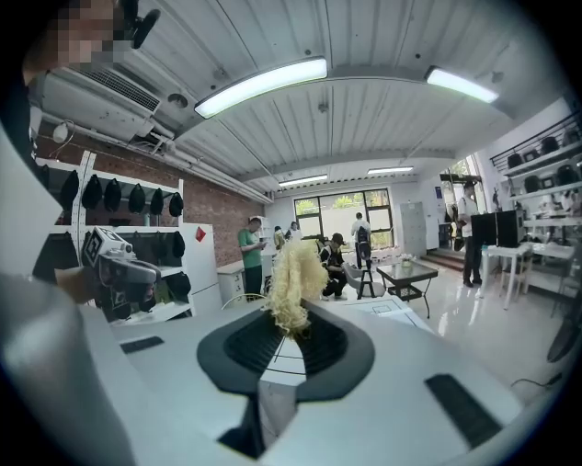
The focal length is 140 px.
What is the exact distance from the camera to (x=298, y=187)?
4.64 metres

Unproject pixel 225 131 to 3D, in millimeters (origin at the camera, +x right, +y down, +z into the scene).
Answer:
(-999, -1551, 1720)

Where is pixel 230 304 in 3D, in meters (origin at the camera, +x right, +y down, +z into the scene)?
(-1.026, 1.228, 2.109)

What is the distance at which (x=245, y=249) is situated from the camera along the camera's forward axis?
2.14 meters

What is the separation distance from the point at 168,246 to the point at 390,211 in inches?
228.45

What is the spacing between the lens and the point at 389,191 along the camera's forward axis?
4.09 meters

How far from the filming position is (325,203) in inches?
189.33

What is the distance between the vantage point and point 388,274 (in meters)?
1.47

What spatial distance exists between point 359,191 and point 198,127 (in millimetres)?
4829

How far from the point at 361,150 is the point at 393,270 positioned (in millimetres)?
2475

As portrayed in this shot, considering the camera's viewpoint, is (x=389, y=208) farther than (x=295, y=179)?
Yes

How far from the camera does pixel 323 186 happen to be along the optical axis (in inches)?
178.41

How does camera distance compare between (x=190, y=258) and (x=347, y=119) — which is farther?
(x=347, y=119)

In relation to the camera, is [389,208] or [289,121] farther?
[389,208]

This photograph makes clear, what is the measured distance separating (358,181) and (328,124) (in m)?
2.96

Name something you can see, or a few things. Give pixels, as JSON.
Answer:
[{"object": "sponge", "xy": [292, 278]}]

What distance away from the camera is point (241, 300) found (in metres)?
2.29

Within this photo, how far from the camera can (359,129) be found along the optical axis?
6.175ft
